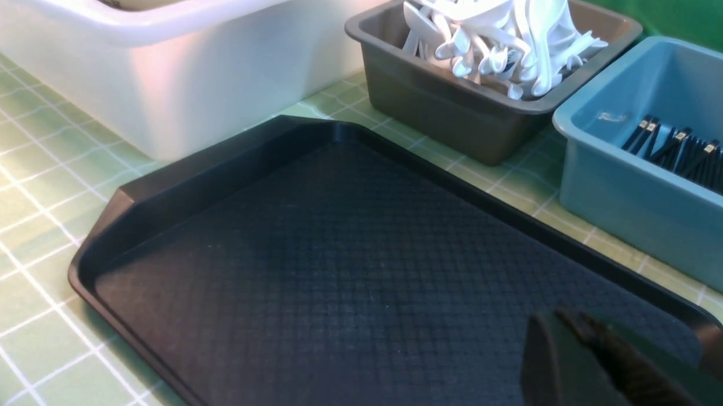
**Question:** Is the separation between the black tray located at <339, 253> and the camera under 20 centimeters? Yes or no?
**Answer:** No

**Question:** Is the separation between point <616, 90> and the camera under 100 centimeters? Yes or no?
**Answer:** Yes

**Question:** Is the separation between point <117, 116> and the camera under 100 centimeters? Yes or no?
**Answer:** Yes

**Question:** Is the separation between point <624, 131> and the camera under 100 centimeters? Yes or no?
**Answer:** Yes

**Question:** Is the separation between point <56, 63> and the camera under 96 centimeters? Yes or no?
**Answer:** Yes

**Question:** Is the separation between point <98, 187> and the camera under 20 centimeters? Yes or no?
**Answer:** No

